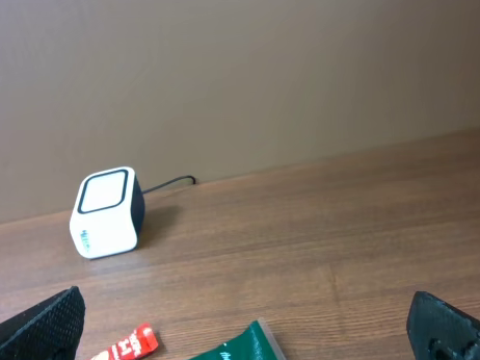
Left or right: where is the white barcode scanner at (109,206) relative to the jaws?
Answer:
It's left for the white barcode scanner at (109,206).
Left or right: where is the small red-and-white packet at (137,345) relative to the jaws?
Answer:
It's left for the small red-and-white packet at (137,345).
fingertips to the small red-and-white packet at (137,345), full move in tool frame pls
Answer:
It's 10.2 centimeters to the left, 19.6 centimeters down and 14.8 centimeters forward in the gripper's frame.
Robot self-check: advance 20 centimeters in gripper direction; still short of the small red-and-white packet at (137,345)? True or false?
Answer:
False
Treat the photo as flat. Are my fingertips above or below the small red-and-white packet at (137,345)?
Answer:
In the photo, the fingertips are above the small red-and-white packet at (137,345).
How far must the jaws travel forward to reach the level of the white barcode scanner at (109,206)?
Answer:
The white barcode scanner at (109,206): 34.2 centimeters.
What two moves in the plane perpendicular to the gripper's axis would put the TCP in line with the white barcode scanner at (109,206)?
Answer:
Aligning the claw with the white barcode scanner at (109,206) in the end effector's frame takes 19.4 centimeters to the left and 15.5 centimeters down.
